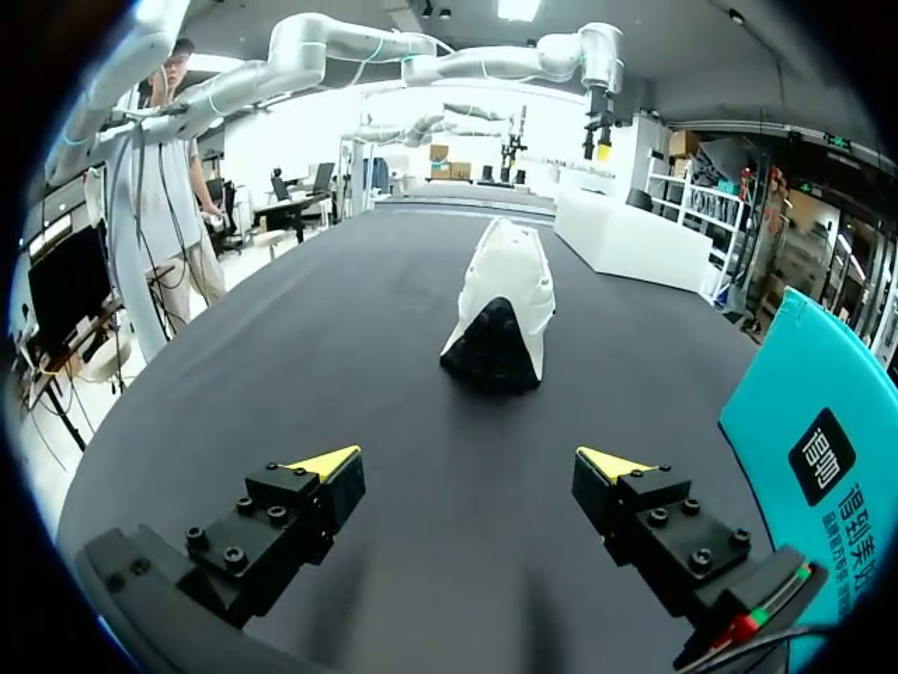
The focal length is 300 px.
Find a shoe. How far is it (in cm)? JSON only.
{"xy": [501, 305], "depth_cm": 21.0}
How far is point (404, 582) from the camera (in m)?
0.115
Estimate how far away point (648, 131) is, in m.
3.239
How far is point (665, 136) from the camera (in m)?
3.203
